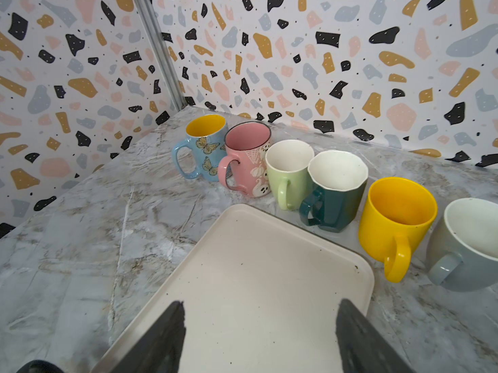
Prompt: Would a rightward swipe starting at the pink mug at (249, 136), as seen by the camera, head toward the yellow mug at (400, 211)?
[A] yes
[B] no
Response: [A] yes

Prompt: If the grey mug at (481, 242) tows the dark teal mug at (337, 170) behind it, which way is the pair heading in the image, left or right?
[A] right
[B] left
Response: [A] right

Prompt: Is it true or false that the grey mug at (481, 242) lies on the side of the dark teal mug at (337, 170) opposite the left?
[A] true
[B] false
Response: [A] true

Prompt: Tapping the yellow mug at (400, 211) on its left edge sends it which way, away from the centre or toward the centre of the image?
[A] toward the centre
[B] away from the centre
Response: [B] away from the centre

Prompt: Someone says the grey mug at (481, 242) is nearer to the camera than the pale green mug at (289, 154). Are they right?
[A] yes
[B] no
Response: [A] yes

